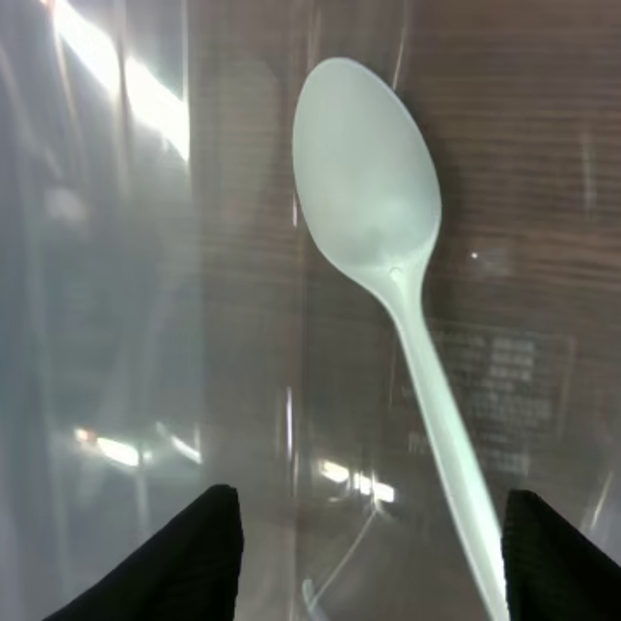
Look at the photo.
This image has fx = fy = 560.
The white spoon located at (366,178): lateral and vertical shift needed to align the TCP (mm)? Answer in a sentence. Adjust 2 millimetres left and 42 millimetres up.
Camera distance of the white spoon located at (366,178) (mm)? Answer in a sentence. It's about 144 millimetres away.
